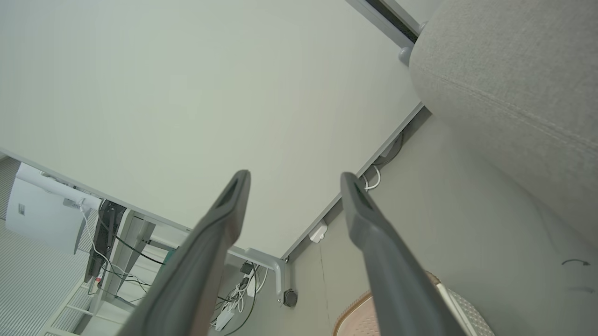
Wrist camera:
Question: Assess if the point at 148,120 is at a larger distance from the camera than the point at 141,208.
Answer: no

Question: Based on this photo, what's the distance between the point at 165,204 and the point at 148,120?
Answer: ~13.1 inches

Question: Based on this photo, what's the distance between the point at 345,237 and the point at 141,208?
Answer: ~30.8 inches

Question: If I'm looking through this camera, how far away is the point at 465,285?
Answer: ~17.6 inches

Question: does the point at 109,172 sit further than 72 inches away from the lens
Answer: no

